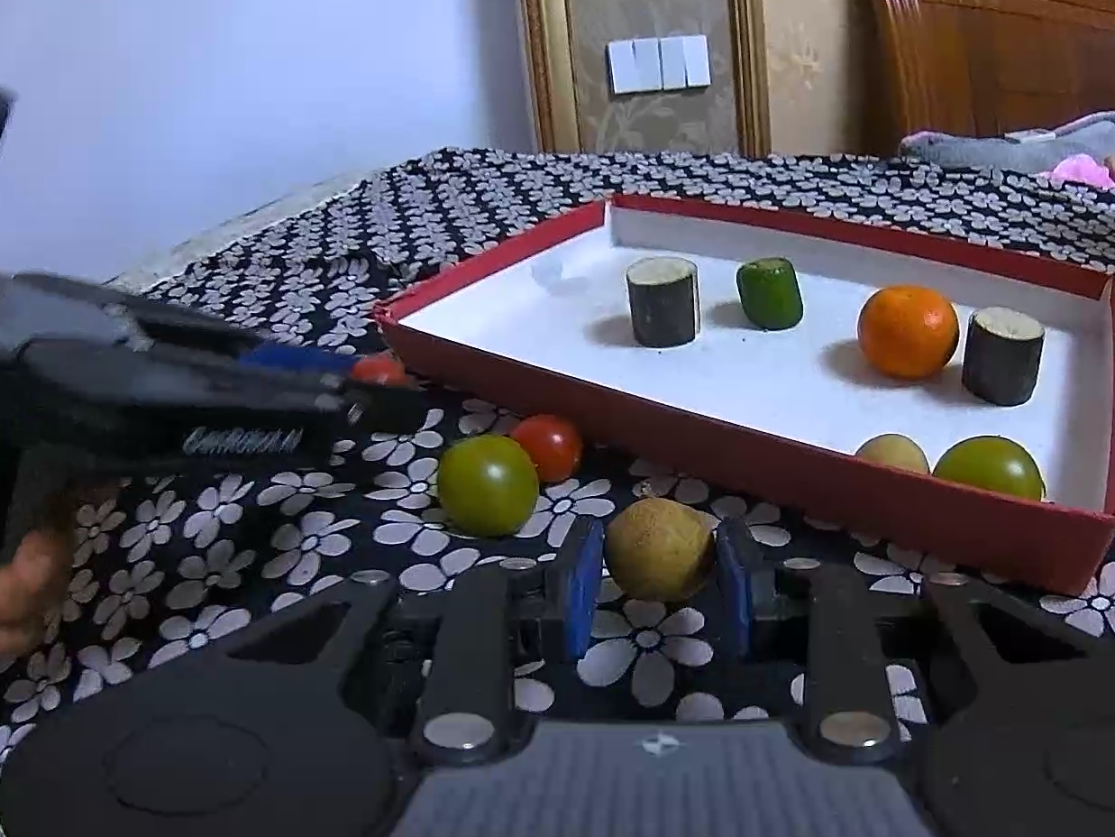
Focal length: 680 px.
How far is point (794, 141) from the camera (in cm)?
120.5
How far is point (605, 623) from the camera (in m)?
0.174
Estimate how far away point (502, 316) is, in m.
0.364
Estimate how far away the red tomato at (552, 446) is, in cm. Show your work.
Real size ≈ 2.5 cm
Opposite edges: (531, 416), (572, 473)
Size in the image = sqrt((572 - 531)^2 + (473 - 416)^2) = 70 px
Depth = focal length * real size / size in the image = 680 * 2.5 / 70 = 24.3 cm
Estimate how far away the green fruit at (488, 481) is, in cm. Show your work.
Real size ≈ 3.3 cm
Opposite edges: (488, 435), (488, 536)
Size in the image = 536 - 435 = 101 px
Depth = focal length * real size / size in the image = 680 * 3.3 / 101 = 22.2 cm
